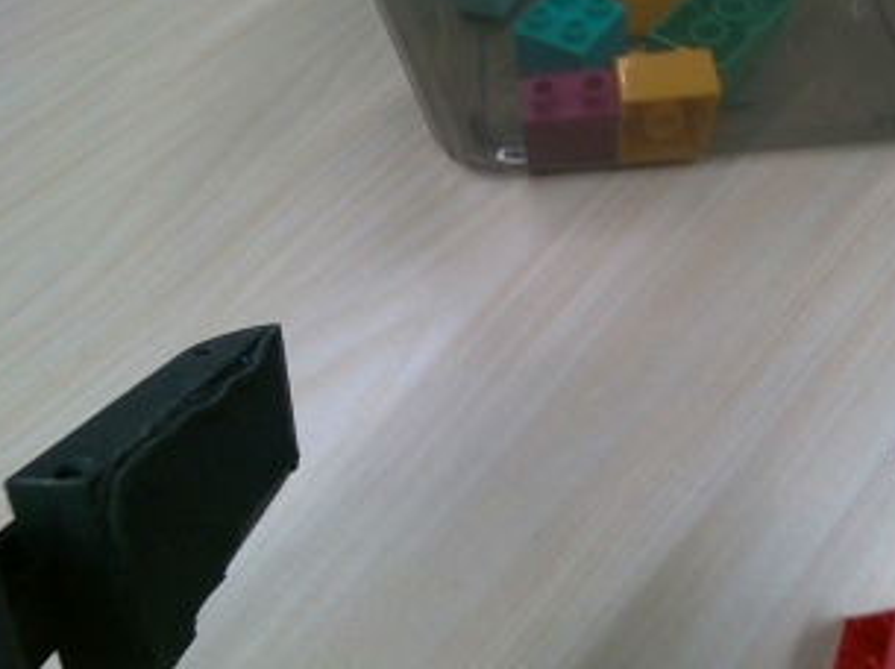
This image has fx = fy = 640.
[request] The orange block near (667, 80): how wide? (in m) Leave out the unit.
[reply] 0.030
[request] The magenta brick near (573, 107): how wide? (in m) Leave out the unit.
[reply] 0.030
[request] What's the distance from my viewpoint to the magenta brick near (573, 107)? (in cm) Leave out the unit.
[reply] 20.0
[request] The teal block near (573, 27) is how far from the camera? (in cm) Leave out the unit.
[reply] 17.2
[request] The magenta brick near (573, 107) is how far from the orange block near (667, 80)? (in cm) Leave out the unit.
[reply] 3.0
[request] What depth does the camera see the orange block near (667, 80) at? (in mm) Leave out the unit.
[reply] 192
